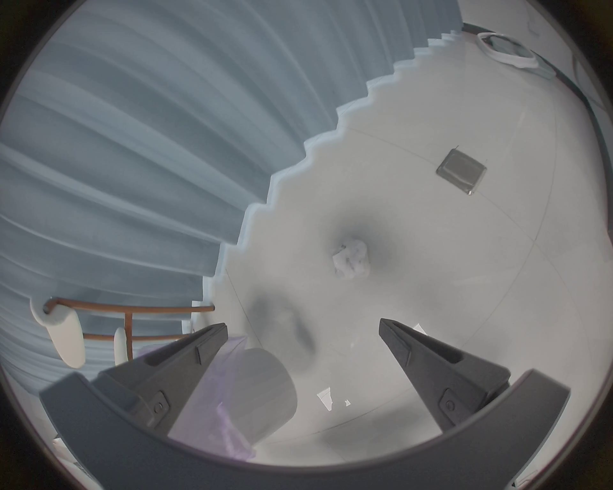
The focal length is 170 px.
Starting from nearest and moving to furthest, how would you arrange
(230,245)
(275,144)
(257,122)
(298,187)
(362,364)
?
(362,364) → (257,122) → (275,144) → (298,187) → (230,245)

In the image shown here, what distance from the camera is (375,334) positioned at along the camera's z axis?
13.77 inches

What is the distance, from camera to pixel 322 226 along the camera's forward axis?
50.4 cm

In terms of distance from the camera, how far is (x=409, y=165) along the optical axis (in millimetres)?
400

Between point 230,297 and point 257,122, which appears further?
point 230,297

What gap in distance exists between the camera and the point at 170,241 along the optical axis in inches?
20.55

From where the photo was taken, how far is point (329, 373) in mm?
374

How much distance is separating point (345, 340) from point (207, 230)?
1.856ft

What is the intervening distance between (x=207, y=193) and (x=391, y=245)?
0.62m

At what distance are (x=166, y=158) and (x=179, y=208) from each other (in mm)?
164

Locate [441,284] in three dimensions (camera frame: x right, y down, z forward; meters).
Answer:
(0.303, 0.087, 0.300)

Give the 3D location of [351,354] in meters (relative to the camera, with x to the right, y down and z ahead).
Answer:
(0.117, 0.276, 0.363)

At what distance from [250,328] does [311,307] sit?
26.7 cm

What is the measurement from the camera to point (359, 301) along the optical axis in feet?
1.29

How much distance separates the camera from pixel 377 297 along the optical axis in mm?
372

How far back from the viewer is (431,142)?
371 millimetres

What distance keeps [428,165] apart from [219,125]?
2.045 ft

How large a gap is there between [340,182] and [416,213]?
25.1 centimetres

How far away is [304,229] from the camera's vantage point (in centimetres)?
53.5

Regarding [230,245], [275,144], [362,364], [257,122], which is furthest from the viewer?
[230,245]

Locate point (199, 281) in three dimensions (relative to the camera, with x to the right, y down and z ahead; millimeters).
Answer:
(-532, 182, 725)

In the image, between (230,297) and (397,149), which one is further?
(230,297)

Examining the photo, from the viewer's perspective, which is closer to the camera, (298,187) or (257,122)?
(257,122)
